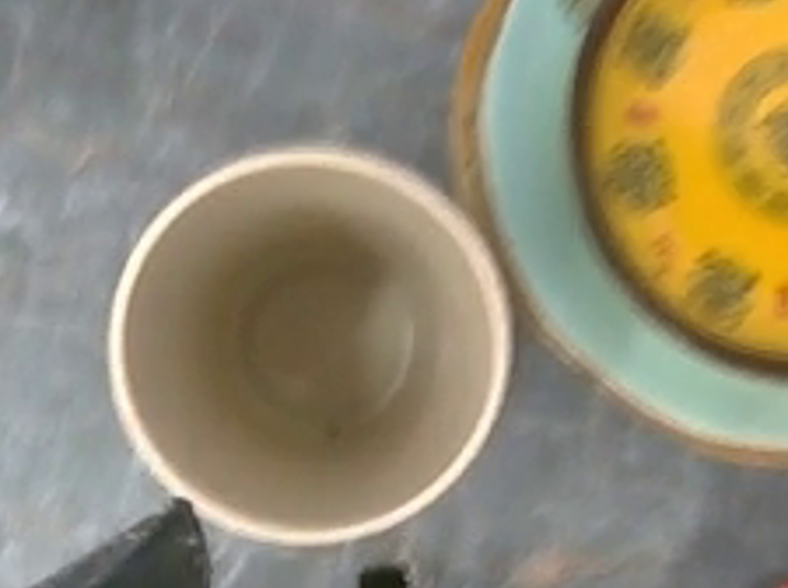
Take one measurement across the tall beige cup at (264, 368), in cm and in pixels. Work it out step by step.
Physical size ≈ 8.8 cm
Edges: (131, 435), (488, 257)
Size in the image = √((488 - 131)² + (435 - 257)²) = 399 px
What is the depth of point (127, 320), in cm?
30.0
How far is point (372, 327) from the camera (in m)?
0.43
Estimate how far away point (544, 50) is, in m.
0.41
